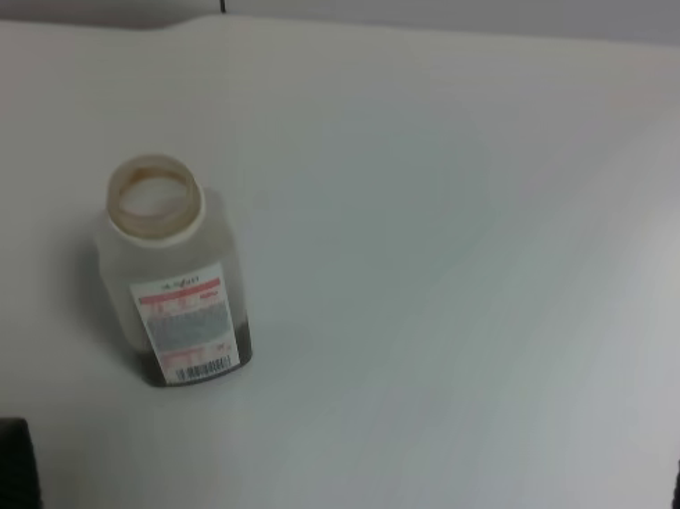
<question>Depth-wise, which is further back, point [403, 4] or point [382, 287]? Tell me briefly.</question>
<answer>The farther one is point [403, 4].</answer>
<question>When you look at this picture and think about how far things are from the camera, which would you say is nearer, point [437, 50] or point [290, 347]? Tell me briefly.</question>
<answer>point [290, 347]</answer>
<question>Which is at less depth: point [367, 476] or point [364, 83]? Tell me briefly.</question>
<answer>It looks like point [367, 476] is nearer.</answer>
